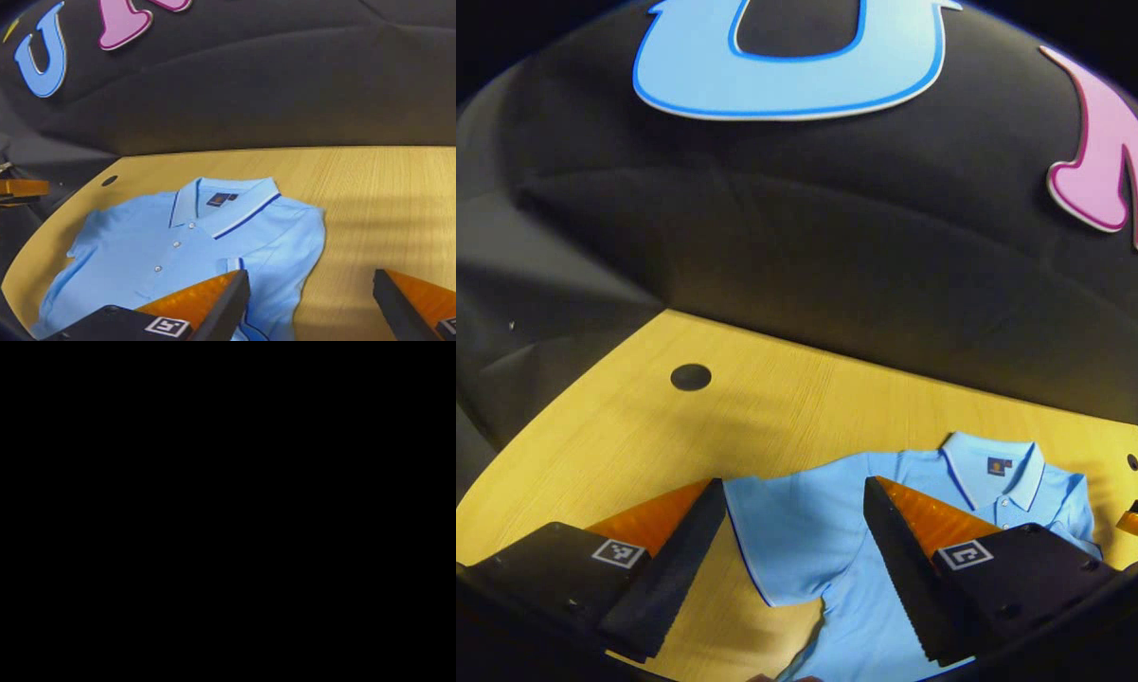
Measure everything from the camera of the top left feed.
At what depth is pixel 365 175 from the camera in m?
0.308

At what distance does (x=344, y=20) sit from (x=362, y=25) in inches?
0.81

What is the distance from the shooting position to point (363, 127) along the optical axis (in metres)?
0.340

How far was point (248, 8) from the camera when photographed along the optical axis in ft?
0.799

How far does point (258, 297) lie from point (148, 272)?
0.557 ft

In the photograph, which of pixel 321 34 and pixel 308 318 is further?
pixel 321 34

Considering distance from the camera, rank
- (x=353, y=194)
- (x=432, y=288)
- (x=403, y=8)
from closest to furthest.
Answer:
(x=432, y=288) → (x=403, y=8) → (x=353, y=194)

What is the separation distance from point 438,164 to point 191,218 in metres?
0.372

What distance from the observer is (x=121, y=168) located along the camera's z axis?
0.727 meters

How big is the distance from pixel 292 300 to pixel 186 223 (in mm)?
204

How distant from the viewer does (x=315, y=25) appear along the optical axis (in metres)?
0.232

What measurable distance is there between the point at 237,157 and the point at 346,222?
0.288 m

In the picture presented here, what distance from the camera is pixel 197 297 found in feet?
0.371

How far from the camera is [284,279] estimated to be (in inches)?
8.62

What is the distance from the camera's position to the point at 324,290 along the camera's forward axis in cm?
19.6

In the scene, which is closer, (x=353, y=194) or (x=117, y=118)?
(x=353, y=194)

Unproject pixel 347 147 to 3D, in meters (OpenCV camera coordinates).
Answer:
(0.198, -0.045, 0.385)

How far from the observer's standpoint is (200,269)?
0.904 ft

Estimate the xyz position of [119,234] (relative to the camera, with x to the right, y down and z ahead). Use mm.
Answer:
(-200, 122, 408)

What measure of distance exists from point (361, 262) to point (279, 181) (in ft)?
0.653

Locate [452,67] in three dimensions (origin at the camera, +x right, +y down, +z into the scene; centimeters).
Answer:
(25.1, -14.9, 18.6)

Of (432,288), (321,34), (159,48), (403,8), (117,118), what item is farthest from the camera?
(117,118)
